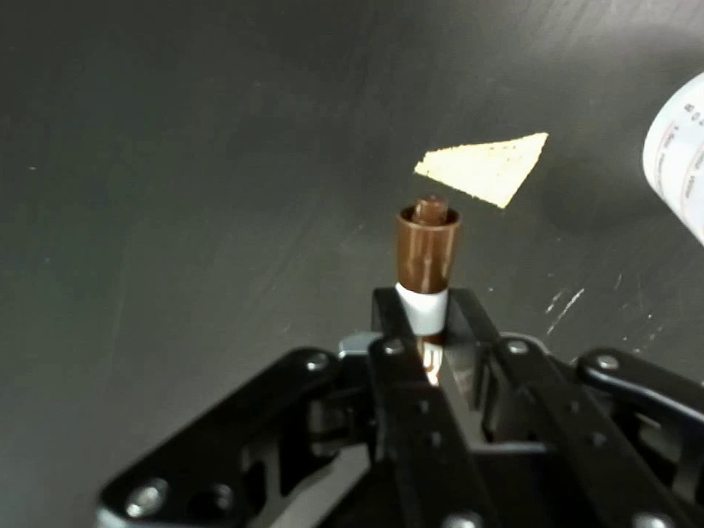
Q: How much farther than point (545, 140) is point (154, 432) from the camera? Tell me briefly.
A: 96 mm behind.
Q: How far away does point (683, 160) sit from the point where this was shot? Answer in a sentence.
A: I'd estimate 216 mm.
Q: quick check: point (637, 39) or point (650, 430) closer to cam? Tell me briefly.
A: Going with point (650, 430).
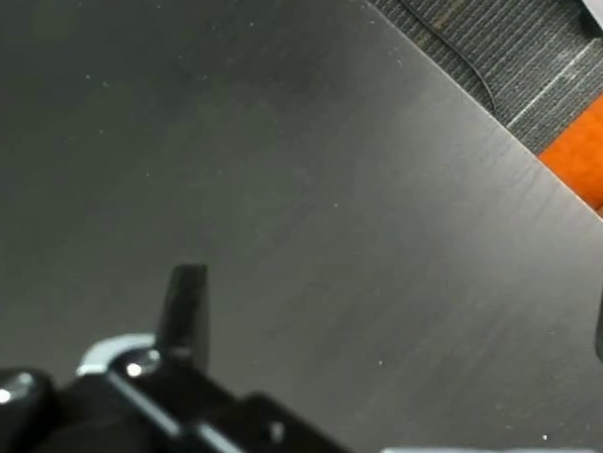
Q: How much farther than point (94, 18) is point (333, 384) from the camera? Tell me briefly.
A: 60 mm behind.
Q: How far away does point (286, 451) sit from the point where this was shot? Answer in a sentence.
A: I'd estimate 89 mm.
